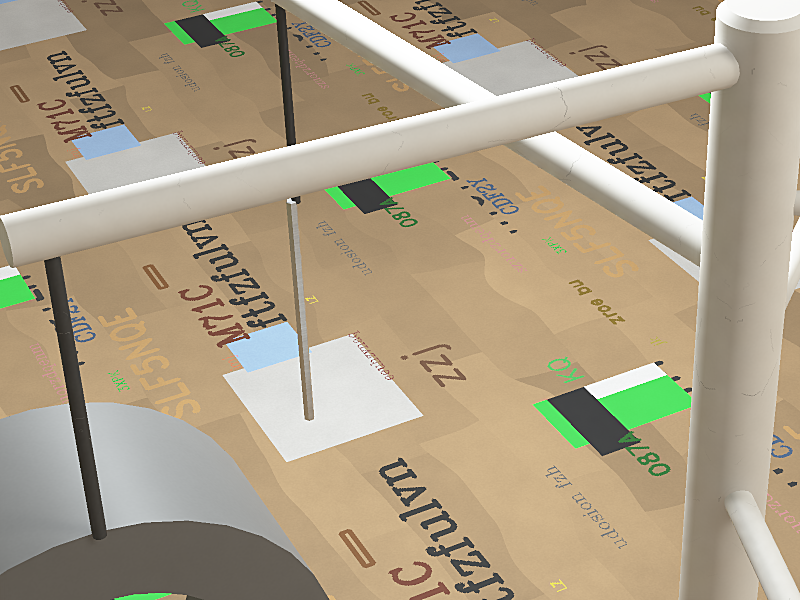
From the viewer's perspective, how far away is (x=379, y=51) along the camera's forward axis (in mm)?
479

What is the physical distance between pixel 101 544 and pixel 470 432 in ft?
1.080

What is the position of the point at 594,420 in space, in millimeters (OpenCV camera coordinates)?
(75, 47, 695)

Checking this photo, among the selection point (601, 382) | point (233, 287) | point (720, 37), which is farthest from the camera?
point (233, 287)

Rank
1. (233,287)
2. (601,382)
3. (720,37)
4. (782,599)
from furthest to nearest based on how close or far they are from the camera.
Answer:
(233,287), (601,382), (782,599), (720,37)

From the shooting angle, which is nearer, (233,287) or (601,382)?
(601,382)

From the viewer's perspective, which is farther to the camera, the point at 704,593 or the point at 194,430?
the point at 704,593

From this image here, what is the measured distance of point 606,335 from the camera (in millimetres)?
742

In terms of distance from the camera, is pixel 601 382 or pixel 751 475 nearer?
pixel 751 475

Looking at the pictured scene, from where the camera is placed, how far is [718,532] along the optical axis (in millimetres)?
450

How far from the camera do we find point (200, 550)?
15.28 inches

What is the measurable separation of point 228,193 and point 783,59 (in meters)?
0.123

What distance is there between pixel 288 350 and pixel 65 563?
14.62 inches

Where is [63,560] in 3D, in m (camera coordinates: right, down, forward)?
(-0.070, 0.054, 0.372)

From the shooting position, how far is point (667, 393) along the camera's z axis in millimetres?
707

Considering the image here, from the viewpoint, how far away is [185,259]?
80.4 cm

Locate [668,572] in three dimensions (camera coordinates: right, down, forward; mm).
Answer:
(93, 94, 622)

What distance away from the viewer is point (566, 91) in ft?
1.203

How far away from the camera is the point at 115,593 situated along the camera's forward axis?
1.257ft

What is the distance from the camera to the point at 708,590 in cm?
46.2

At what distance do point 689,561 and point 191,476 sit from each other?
0.453 ft

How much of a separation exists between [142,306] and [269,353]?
6.9 centimetres

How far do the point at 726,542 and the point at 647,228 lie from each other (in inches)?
3.31
